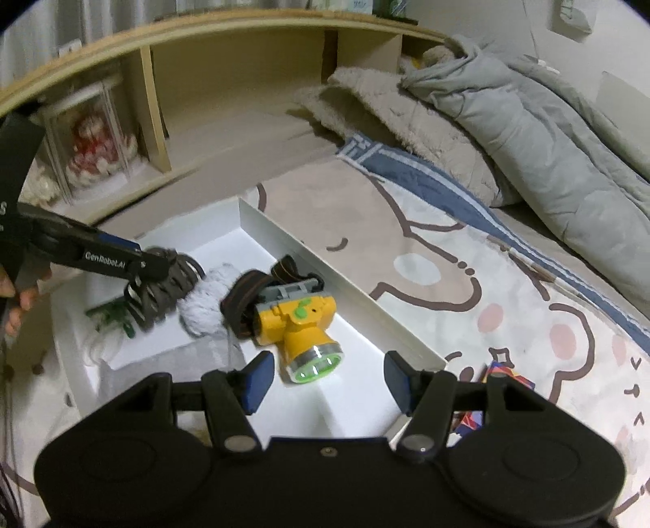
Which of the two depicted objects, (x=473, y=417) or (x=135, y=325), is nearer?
(x=473, y=417)

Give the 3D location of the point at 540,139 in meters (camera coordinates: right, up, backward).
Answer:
(0.385, 0.262, -0.413)

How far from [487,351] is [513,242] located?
0.700 feet

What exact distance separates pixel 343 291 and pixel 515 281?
0.24 metres

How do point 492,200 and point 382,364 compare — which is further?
point 492,200

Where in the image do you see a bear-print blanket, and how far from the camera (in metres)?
(487, 284), 0.354 metres

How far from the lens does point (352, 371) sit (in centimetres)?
27.7

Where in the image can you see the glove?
[162,293]

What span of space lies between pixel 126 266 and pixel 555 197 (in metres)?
0.61

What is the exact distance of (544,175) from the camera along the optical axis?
1.351 ft

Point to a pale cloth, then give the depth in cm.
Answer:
(204, 305), 26.0 cm

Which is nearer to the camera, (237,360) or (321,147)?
(237,360)

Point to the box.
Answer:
(325, 260)

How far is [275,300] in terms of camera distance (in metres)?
0.26

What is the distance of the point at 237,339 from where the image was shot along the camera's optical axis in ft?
0.92

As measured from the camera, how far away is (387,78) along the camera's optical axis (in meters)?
0.51

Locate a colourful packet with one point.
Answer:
[507,373]

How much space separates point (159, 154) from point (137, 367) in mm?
398

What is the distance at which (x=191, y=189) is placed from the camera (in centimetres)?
47.7

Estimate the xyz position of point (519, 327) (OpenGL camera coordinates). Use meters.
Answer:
(0.226, -0.054, -0.312)

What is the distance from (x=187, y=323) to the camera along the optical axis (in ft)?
0.85

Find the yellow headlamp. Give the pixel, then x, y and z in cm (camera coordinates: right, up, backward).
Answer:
[300,329], at (-2.6, -4.0, -25.0)

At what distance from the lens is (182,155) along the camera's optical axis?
526mm
